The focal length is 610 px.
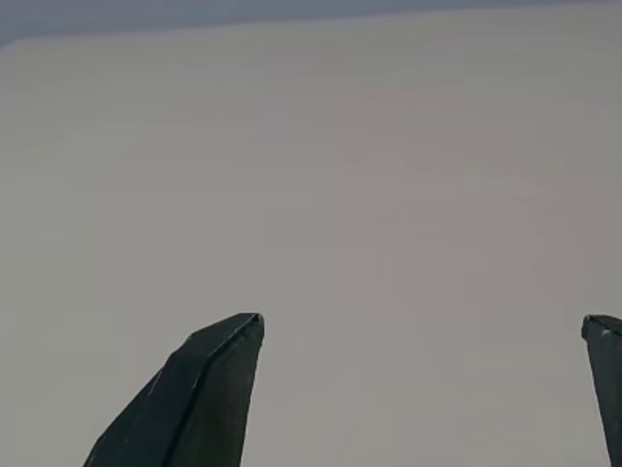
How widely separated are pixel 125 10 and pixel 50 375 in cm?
65.8

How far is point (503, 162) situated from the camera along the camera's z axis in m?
0.421

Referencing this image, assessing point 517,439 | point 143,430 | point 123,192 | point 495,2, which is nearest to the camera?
point 143,430

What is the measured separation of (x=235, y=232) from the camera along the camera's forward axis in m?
0.381

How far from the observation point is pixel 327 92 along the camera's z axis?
60.6 centimetres

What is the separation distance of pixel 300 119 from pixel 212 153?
9.2cm

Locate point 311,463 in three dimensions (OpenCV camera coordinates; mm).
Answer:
(0, 83, 215)

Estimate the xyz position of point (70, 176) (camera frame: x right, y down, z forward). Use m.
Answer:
(-0.188, -0.044, 0.499)

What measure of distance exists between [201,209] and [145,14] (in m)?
0.501

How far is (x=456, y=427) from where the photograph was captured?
0.221m

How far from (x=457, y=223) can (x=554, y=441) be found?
0.168 m

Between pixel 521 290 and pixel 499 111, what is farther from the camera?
pixel 499 111

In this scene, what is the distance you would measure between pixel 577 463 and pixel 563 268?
125 millimetres

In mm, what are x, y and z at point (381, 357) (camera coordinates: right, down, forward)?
(31, 54, 260)

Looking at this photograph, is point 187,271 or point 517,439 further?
point 187,271

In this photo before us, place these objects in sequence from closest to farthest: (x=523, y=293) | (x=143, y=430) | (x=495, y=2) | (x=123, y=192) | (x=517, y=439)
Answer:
(x=143, y=430) < (x=517, y=439) < (x=523, y=293) < (x=123, y=192) < (x=495, y=2)

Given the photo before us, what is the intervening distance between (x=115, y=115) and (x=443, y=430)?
0.499 m

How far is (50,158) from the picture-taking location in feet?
1.779

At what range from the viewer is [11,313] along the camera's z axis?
331 mm

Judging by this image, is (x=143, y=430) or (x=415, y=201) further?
(x=415, y=201)

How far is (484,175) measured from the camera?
407mm

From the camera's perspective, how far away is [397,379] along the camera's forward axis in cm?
24.7

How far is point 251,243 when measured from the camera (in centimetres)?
36.6
